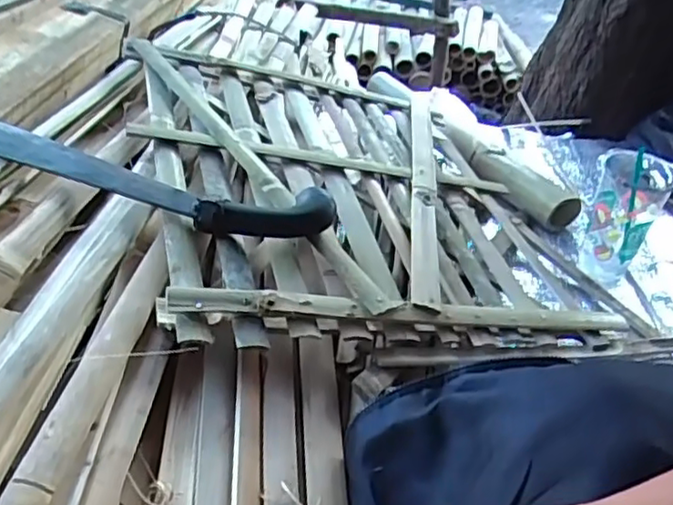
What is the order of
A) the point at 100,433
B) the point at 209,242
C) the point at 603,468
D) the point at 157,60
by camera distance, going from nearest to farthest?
1. the point at 603,468
2. the point at 100,433
3. the point at 209,242
4. the point at 157,60

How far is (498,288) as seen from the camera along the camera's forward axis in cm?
71.7

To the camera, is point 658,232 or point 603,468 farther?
point 658,232

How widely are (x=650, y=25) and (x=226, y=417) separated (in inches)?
38.89

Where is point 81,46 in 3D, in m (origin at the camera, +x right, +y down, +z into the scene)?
(-0.327, -0.263, 0.815)

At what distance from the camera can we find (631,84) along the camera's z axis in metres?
1.134

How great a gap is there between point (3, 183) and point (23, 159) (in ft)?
0.095

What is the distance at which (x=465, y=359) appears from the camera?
0.614 metres

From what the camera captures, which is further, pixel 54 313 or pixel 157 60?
pixel 157 60

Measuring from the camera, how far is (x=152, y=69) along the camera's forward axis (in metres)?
0.780

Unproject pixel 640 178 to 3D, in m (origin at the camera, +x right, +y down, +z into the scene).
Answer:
(0.351, -0.086, 0.746)

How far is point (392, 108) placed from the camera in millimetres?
979

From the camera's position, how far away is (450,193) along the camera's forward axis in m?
0.828

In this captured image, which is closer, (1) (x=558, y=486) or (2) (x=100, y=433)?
(1) (x=558, y=486)

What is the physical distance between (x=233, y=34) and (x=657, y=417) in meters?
0.887

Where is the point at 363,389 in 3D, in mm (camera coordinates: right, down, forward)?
(24, 119, 558)

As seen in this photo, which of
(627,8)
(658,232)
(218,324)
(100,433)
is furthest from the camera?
(627,8)

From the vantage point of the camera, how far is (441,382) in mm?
509

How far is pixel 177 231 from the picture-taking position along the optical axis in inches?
22.77

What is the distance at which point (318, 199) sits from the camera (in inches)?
24.66

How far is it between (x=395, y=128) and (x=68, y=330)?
0.592m

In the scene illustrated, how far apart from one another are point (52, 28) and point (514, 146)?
0.785m

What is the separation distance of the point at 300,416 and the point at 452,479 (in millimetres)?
145
